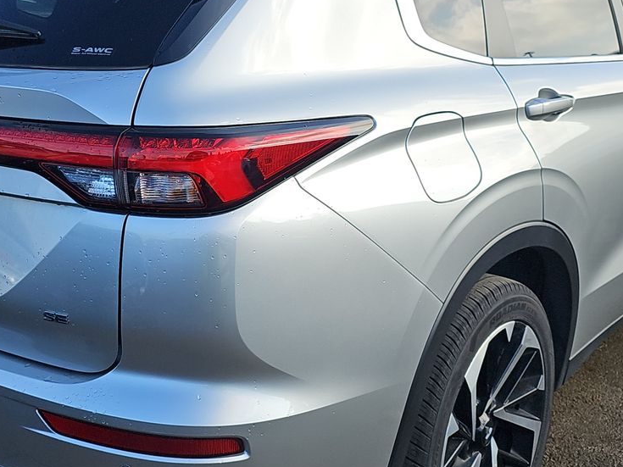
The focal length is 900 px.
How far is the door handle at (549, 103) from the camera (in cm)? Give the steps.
Endpoints: (524, 107), (574, 104)
True span ≈ 11.2 cm
Apparent span = √((574 - 524)² + (107 - 104)²) = 50 px
Distance = focal length · true span / apparent span = 900 · 11.2 / 50 = 201.6 cm
